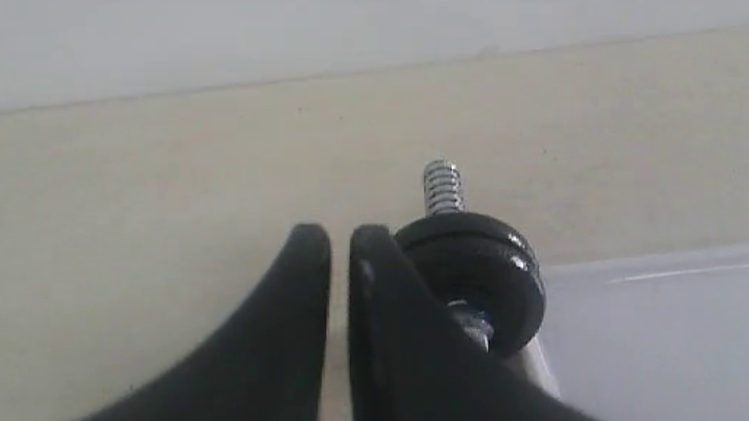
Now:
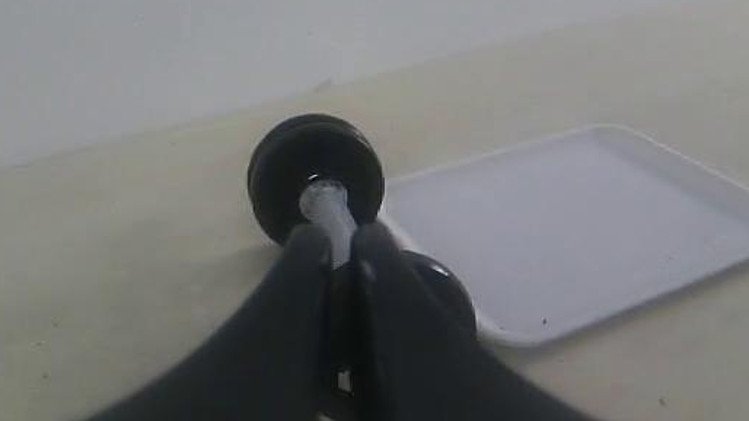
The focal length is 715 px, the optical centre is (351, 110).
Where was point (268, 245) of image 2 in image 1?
hidden
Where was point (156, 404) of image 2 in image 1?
on the gripper
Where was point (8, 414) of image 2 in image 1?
out of view
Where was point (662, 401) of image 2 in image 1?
out of view
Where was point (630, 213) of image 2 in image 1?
out of view
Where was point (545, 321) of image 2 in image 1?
out of view
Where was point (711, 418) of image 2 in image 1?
out of view
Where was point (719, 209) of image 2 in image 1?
out of view
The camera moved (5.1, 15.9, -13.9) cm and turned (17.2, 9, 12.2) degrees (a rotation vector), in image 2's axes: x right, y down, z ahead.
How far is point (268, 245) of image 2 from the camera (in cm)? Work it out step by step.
Match in image 1: hidden, so can't triangulate
Estimated depth ≈ 46.7 cm
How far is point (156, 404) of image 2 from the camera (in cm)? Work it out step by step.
Match in image 1: it moves with the camera, so can't triangulate
Estimated depth ≈ 6.8 cm
